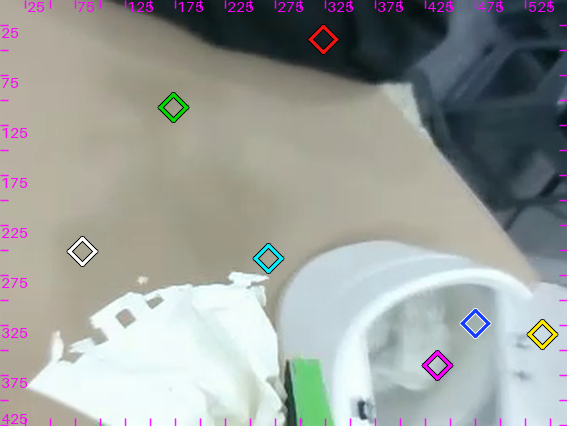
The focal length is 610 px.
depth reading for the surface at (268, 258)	42.7 centimetres
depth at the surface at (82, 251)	39.6 centimetres
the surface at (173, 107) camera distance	40.2 centimetres
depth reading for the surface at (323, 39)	37.1 centimetres
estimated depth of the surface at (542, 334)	31.2 centimetres
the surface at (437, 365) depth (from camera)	42.5 centimetres
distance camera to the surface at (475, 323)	38.7 centimetres
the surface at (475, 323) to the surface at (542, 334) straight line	7.7 centimetres
